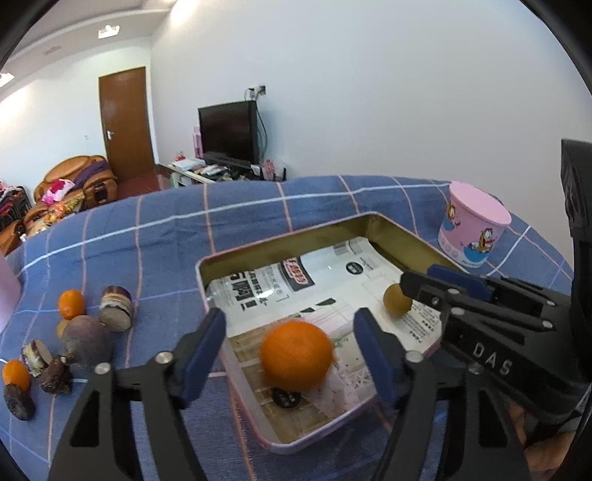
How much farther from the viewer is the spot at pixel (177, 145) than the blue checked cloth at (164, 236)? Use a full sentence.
Taking the blue checked cloth at (164, 236) as the reference, the spot at pixel (177, 145) is farther away by 2395 millimeters.
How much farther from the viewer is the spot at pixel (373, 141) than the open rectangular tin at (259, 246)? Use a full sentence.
Taking the open rectangular tin at (259, 246) as the reference, the spot at pixel (373, 141) is farther away by 799 millimeters.
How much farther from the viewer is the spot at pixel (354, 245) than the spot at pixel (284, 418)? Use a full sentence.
Taking the spot at pixel (284, 418) as the reference, the spot at pixel (354, 245) is farther away by 152 millimeters.
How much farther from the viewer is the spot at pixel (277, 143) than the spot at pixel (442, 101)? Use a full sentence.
Taking the spot at pixel (442, 101) as the reference, the spot at pixel (277, 143) is farther away by 756 millimeters.
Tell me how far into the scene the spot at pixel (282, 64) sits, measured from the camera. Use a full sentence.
In camera coordinates, the spot at pixel (282, 64) has a depth of 1127 millimeters.
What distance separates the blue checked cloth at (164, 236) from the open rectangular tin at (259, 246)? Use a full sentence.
The distance from the blue checked cloth at (164, 236) to the open rectangular tin at (259, 246) is 117 millimeters.
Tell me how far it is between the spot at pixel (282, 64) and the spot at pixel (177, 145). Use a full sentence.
From the spot at pixel (282, 64) to the spot at pixel (177, 145) it is 2140 millimeters.
